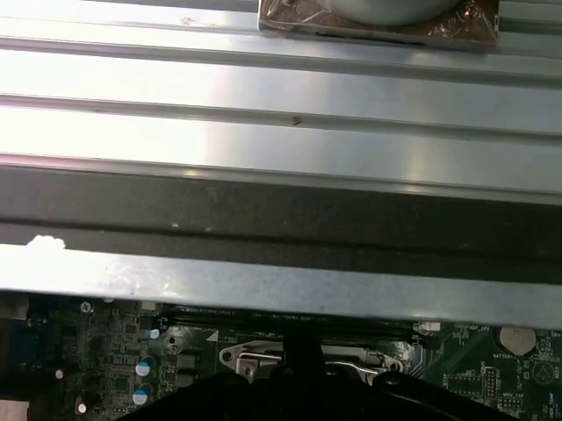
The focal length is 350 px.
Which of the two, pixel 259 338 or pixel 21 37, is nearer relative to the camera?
pixel 259 338

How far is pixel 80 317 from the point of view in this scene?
19.6cm

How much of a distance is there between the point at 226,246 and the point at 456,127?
9.02 inches

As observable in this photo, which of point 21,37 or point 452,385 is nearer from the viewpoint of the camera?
point 452,385

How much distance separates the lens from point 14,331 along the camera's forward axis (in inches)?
7.23

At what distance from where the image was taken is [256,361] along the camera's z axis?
18.9 cm

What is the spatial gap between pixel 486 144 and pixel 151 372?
9.94 inches

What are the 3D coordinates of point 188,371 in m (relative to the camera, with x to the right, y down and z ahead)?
(-0.050, 0.087, 0.191)

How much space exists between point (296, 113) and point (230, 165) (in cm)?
5.6

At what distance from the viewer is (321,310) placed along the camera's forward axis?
2.00 inches

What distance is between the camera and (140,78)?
9.12 inches

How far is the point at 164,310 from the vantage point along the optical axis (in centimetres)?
19.1

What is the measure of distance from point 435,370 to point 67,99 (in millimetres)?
285

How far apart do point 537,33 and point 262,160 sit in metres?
0.21

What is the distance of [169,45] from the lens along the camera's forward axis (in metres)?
0.23

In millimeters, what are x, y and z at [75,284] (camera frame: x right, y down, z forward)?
(-30, 10, 51)

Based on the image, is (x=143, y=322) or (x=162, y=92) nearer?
(x=143, y=322)

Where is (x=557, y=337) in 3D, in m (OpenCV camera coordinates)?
(0.159, 0.070, 0.197)

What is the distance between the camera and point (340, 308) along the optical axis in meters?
0.05

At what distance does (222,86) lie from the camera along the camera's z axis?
23.2cm
